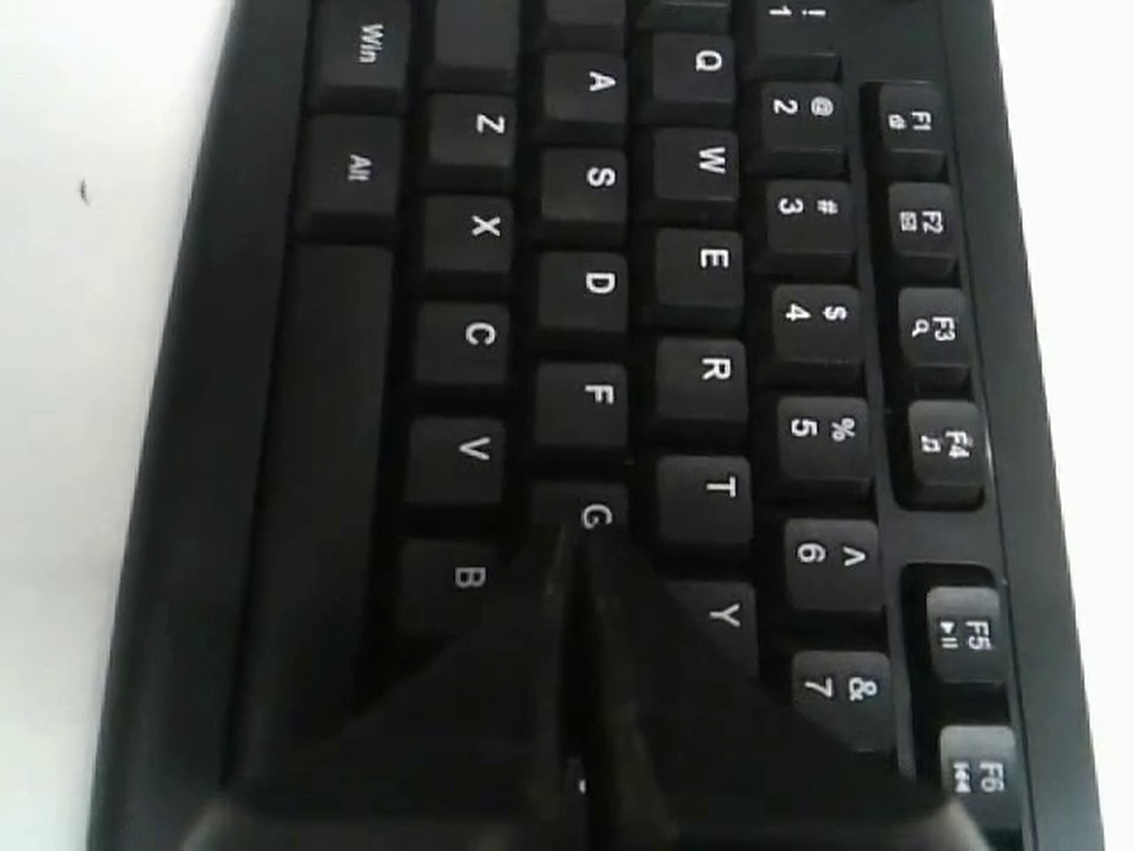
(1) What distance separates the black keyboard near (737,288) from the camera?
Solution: 14.3 cm
